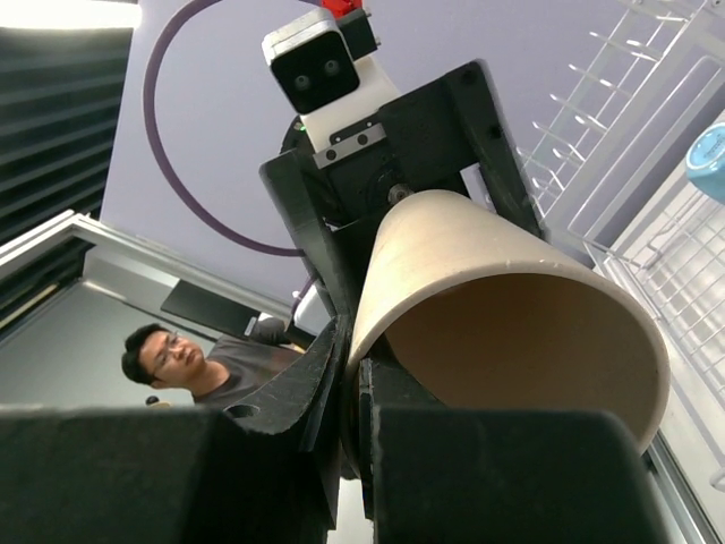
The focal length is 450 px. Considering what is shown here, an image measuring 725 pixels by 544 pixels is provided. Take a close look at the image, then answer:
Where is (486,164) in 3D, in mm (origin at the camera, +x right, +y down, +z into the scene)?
(55, -49, 210)

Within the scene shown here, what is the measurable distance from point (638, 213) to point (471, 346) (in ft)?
2.01

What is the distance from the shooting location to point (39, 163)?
2484 mm

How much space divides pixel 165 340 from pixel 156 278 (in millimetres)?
2162

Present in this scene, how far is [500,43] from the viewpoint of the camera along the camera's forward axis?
2.164 feet

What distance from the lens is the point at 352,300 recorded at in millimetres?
198

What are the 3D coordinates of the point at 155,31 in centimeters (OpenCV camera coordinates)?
(-33.5, -37.0, 68.4)

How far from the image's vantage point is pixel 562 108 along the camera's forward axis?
695mm

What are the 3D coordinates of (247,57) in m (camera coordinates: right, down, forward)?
(-0.192, -0.329, 0.685)

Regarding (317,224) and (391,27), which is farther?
(391,27)

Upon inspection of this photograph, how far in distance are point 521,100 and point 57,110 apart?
2697 millimetres

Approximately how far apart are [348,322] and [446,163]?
140mm

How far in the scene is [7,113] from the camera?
2.13 metres

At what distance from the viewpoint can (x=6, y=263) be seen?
2.331 ft

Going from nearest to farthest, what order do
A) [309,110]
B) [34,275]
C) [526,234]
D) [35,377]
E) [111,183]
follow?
1. [526,234]
2. [309,110]
3. [111,183]
4. [35,377]
5. [34,275]

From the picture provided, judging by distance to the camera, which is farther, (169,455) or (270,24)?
(270,24)

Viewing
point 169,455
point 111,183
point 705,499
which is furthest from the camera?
point 111,183

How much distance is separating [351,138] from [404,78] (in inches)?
19.66

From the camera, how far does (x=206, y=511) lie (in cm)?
3.3

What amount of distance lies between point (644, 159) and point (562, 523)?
0.69 metres

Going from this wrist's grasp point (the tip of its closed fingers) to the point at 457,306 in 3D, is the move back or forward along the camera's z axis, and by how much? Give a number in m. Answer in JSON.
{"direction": "forward", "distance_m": 0.052}

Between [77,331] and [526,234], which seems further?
[77,331]

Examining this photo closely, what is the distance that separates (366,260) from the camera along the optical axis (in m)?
0.25

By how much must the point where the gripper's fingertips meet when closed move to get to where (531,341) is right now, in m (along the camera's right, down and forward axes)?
(0.066, 0.009, 0.018)

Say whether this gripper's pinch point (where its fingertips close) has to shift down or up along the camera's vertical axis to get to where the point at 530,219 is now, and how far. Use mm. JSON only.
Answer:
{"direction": "up", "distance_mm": 40}

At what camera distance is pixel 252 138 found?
748 mm

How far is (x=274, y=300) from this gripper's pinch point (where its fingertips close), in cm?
77.8
